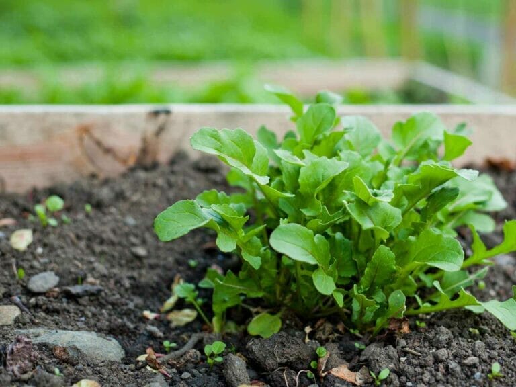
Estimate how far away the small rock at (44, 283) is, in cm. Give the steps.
Opposite edges: (28, 289), (58, 276)
Physical span ≈ 2.6 cm
Span in pixels = √((58 - 28)² + (289 - 276)²) = 33 px
Focal length ≈ 1290 px
Depth = focal length · physical span / span in pixels = 1290 · 2.6 / 33 = 101.6 cm
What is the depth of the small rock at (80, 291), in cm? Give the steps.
Opposite edges: (64, 292), (101, 287)
Physical span ≈ 3.0 cm
Span in pixels = √((101 - 64)² + (292 - 287)²) = 37 px
Depth = focal length · physical span / span in pixels = 1290 · 3.0 / 37 = 104.6 cm
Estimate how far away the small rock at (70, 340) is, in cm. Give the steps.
Opposite edges: (17, 329), (122, 359)
Physical span ≈ 8.2 cm
Span in pixels = √((122 - 17)² + (359 - 329)²) = 109 px
Depth = focal length · physical span / span in pixels = 1290 · 8.2 / 109 = 97.0 cm
